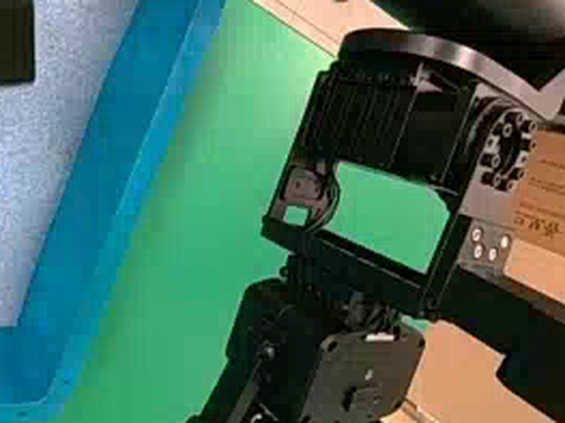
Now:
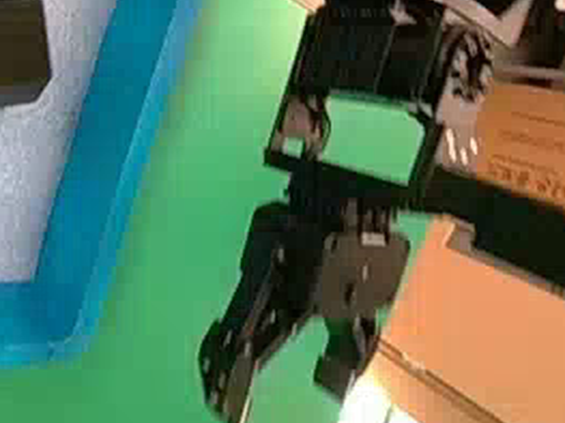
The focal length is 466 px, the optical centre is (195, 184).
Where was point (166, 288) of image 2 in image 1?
[162, 337]
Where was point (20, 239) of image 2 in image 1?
[5, 280]
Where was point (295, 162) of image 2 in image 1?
[296, 233]
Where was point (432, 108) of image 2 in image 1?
[458, 194]
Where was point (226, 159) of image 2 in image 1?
[234, 204]
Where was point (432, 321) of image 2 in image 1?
[450, 373]
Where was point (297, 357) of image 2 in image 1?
hidden
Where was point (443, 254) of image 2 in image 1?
hidden
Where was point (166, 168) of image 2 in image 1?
[168, 211]
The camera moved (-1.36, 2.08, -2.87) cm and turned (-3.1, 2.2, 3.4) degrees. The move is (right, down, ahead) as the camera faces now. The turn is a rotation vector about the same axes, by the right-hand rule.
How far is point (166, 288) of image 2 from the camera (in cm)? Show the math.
Match in image 1: (162, 337)
Lens distortion: small
Without the rotation = (162, 337) rotated by (3.1, -2.2, -3.4) degrees = (153, 312)
Parallax in y = 312 − 288 = 24 px
Pixels from centre = 312 − 184 = 128 px
Depth = (focal length × move down − pixels from centre × move ahead) ÷ parallax = (466 × 2.08 − 128 × (-2.87)) ÷ 24 = (969.28 − (-367.36)) ÷ 24 = 1336.64 ÷ 24 = 55.7 cm
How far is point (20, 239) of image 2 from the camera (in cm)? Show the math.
Match in image 1: (5, 280)
Lens distortion: small
Without the rotation = (5, 280) rotated by (3.1, -2.2, -3.4) degrees = (-9, 267)
Parallax in x = -9 − 20 = -29 px
Pixels from centre = -9 − 195 = -204 px
Depth = (focal length × move right − pixels from centre × move ahead) ÷ parallax = (466 × (-1.36) − (-204) × (-2.87)) ÷ (-29) = (-633.76 − 585.48) ÷ (-29) = -1219.24 ÷ (-29) = 42.0 cm
